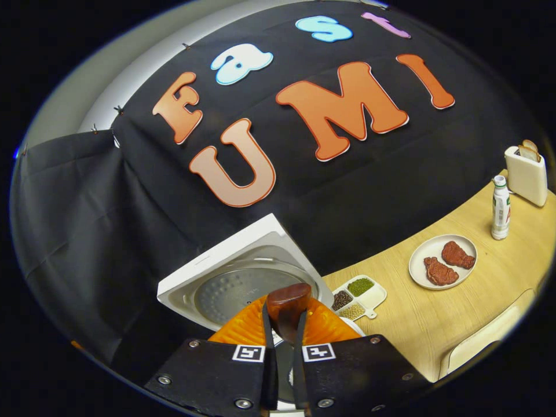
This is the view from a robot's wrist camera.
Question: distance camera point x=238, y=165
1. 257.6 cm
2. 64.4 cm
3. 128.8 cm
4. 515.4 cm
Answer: 2. 64.4 cm

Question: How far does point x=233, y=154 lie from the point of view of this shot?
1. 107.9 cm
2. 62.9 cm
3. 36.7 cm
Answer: 2. 62.9 cm

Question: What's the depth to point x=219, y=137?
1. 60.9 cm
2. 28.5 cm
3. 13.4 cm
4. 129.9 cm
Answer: 1. 60.9 cm

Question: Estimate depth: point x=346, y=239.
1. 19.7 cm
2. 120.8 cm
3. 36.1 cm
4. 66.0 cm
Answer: 4. 66.0 cm

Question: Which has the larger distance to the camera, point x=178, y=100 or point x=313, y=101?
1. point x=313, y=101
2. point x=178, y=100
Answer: 2. point x=178, y=100

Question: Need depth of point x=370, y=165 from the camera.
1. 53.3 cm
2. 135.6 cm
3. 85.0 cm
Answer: 1. 53.3 cm

